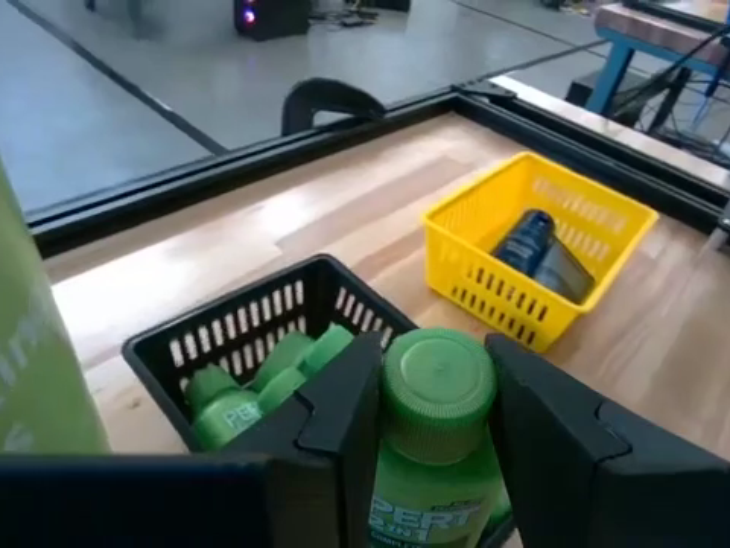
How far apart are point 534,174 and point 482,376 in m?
0.341

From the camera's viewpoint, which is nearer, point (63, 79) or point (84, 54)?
point (63, 79)

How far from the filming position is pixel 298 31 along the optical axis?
11.330 feet

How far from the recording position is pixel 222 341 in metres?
0.240

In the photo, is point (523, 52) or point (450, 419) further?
point (523, 52)

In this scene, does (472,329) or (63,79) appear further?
(63,79)

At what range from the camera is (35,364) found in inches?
3.79

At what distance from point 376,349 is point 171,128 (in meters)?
2.403

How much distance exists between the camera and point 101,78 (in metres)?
2.552

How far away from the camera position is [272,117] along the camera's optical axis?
244.2 centimetres

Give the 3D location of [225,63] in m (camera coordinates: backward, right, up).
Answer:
(-2.918, -0.812, 1.232)

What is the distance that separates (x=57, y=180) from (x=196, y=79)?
1125 mm

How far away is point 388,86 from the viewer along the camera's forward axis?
291.6 cm

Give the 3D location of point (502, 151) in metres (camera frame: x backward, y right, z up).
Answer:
(-0.524, 0.148, 0.131)

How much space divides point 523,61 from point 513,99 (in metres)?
3.458

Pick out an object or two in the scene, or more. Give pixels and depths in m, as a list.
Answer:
- little green bottle (432, 455): 0.090 m
- navy tube (536, 253): 0.346 m

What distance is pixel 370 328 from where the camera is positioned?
0.249 m

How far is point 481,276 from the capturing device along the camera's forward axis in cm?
29.5
